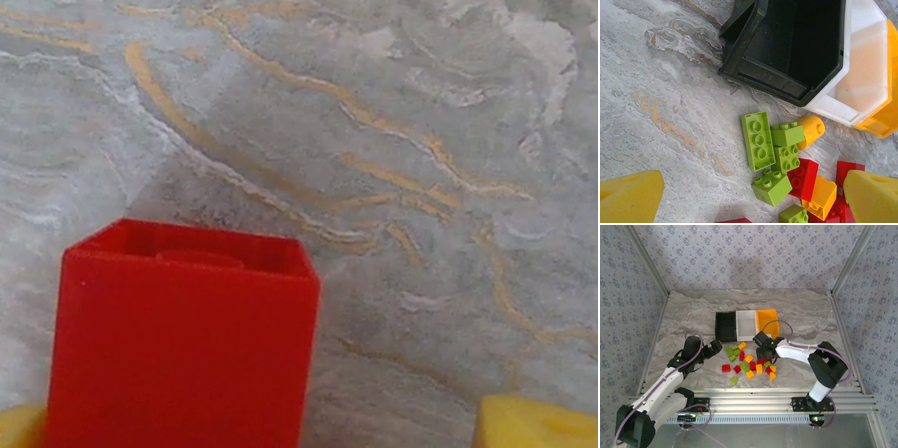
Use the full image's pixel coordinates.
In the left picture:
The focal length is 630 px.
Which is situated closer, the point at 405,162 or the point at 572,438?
the point at 572,438

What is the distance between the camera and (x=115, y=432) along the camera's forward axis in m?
0.074

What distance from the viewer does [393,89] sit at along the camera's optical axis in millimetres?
106

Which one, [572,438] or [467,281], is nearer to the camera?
[572,438]

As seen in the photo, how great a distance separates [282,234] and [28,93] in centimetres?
4.9

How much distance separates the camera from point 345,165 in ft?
0.352

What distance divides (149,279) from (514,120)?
69 millimetres

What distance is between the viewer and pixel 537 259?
11.2 cm

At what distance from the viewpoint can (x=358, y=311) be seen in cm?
11.1

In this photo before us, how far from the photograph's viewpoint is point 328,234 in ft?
0.356

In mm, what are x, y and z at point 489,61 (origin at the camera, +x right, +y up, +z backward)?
(32, 27, -107)

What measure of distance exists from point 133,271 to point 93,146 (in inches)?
1.58

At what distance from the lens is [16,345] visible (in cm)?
10.7

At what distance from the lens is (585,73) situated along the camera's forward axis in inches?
4.26

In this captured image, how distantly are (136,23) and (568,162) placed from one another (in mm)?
77

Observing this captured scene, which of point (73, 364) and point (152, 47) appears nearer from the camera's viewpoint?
point (73, 364)

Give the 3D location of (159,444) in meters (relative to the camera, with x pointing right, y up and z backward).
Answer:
(-0.016, -0.026, -0.074)
